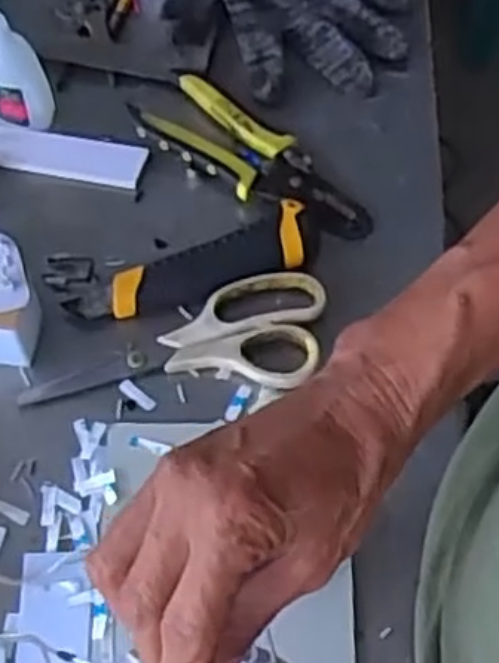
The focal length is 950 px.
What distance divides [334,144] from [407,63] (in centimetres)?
8.9

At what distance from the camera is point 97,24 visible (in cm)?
71.3

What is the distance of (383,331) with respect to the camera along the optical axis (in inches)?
14.77

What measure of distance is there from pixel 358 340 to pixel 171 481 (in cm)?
9.8

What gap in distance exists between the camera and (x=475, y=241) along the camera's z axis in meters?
0.38

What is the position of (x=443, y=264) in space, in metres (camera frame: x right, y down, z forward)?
(0.076, -0.025, 0.379)

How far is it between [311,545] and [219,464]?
0.05 metres

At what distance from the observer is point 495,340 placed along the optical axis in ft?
1.19

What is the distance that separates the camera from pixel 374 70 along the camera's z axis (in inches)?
27.14

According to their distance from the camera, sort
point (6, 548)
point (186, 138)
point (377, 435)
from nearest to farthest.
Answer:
point (377, 435) → point (6, 548) → point (186, 138)

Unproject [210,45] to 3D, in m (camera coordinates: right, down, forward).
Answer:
(-0.027, -0.193, 0.697)

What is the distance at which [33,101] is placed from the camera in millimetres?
658

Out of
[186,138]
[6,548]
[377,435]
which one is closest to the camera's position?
[377,435]

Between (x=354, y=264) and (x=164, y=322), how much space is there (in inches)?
4.94

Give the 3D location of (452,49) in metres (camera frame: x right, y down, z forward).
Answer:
(0.327, -0.445, 1.619)

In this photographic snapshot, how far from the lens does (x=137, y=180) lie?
648 millimetres

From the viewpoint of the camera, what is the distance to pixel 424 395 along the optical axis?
1.167 feet

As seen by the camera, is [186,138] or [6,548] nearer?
[6,548]

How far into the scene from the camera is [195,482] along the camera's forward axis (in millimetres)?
325

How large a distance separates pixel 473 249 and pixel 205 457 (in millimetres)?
133

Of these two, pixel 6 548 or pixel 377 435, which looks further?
pixel 6 548
